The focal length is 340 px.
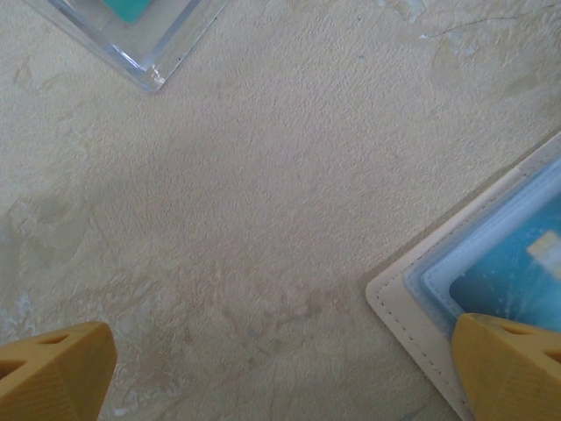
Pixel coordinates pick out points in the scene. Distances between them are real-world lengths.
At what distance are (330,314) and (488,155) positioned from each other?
0.068 meters

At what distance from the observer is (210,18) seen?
12.3cm

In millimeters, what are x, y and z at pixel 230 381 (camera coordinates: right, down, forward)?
(-15, 54, 106)

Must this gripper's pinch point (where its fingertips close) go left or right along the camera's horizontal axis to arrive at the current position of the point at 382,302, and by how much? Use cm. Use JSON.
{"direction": "right", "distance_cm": 3.1}

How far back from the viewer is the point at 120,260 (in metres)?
0.117

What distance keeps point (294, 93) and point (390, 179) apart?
4.3 cm

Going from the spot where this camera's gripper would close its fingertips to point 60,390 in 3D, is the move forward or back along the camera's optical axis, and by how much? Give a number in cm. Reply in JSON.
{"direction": "back", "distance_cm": 2.1}

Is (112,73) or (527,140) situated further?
(112,73)

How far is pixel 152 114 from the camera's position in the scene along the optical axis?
0.123 m

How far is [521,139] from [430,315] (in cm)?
6.0

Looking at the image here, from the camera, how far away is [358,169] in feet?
0.357

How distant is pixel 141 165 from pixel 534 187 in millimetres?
125

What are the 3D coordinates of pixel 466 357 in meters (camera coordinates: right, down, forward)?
(0.049, 0.039, 0.088)

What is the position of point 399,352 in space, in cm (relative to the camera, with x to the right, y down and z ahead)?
(3.6, 4.2, 10.0)

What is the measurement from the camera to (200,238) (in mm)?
114

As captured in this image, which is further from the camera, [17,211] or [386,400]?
[17,211]

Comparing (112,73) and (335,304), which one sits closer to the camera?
(335,304)

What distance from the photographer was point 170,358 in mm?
110

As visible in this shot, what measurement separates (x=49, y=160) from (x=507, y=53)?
162mm

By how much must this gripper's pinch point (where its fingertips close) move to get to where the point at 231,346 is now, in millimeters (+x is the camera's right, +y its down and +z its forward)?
(-15, 10, 14)

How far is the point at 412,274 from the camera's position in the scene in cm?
10.2

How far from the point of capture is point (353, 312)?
10.3cm

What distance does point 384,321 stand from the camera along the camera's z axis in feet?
0.333

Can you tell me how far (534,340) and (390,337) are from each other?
36 millimetres

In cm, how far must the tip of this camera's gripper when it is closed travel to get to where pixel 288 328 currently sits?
1.3
